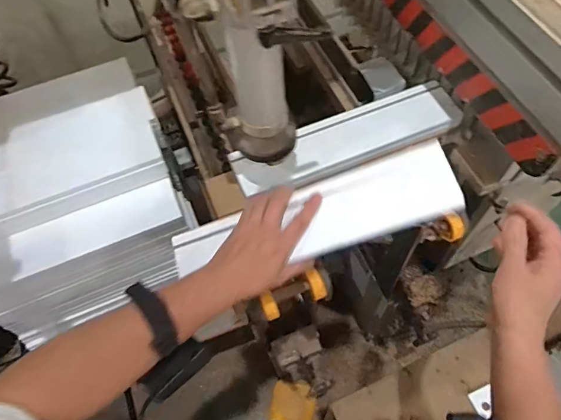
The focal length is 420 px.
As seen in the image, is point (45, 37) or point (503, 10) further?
point (45, 37)

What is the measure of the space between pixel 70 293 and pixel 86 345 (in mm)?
358

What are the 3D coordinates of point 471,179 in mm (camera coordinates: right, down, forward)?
(287, -46, 631)

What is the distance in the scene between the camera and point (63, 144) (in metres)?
0.668

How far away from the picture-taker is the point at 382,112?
25.10 inches

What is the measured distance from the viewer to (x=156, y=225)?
65.9cm

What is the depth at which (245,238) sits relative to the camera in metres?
0.482

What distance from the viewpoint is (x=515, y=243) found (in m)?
0.396

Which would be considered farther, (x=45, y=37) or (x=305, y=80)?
(x=45, y=37)

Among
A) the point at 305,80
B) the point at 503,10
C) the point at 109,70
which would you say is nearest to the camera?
the point at 503,10

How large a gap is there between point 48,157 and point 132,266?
0.214m

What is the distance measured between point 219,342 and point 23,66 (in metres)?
1.447

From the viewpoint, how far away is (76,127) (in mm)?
678

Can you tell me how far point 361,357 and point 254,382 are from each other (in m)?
0.361

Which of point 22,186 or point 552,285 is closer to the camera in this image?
point 552,285

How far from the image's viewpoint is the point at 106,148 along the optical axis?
0.662 meters

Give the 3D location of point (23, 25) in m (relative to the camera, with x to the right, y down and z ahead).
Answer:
(-1.010, -0.727, 1.703)

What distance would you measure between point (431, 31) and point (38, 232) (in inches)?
25.34

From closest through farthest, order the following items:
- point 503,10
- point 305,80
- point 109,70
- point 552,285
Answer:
point 552,285 → point 503,10 → point 109,70 → point 305,80

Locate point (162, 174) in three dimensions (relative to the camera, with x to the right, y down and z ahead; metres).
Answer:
(-0.185, -0.056, 0.672)

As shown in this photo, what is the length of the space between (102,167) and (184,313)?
0.332 metres

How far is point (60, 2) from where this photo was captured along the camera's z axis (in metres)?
1.613

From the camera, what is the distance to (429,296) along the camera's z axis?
91.5cm
